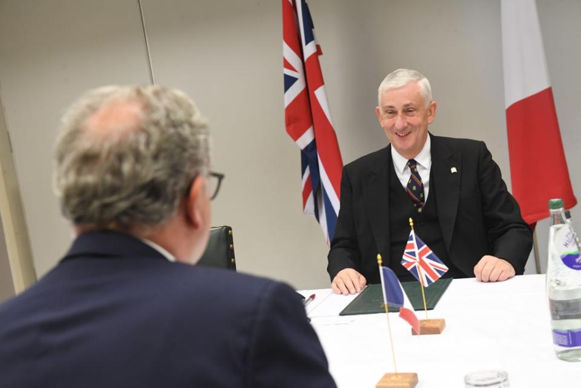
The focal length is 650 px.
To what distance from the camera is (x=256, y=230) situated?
4824 millimetres

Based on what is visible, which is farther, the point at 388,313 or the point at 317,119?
the point at 317,119

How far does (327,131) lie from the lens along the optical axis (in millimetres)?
4051

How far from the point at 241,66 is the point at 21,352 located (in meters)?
3.92

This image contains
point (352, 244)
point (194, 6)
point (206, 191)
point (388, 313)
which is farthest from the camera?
point (194, 6)

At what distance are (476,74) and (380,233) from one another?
1627 millimetres

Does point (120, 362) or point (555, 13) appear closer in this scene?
point (120, 362)

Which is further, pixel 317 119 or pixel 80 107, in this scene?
pixel 317 119

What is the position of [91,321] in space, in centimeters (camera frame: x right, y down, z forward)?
(-27, 17, 88)

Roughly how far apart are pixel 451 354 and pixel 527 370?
0.23 metres

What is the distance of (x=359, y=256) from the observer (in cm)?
320

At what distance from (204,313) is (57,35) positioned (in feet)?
15.4

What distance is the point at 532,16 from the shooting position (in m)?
3.64

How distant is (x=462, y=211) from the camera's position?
304 centimetres

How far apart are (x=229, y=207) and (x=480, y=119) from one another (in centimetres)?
191

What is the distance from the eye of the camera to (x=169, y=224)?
968 mm

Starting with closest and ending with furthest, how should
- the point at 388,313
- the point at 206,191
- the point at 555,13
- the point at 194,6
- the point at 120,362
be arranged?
the point at 120,362
the point at 206,191
the point at 388,313
the point at 555,13
the point at 194,6

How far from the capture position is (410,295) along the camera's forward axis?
2361 mm

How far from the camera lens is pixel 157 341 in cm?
85

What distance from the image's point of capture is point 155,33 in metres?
4.81

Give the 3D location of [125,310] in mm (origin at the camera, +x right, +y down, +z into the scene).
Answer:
(-223, 157, 874)

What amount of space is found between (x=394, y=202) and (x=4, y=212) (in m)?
3.40

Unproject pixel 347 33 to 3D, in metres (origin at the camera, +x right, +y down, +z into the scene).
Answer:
(0.39, -1.09, 4.38)
